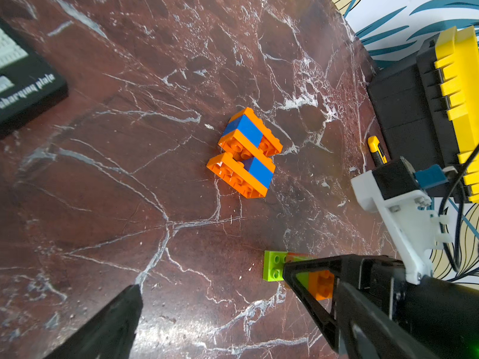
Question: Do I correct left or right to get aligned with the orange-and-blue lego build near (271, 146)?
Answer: right

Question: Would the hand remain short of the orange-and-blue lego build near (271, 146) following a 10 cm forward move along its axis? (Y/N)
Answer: Y

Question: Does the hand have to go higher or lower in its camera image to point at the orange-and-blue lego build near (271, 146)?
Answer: up

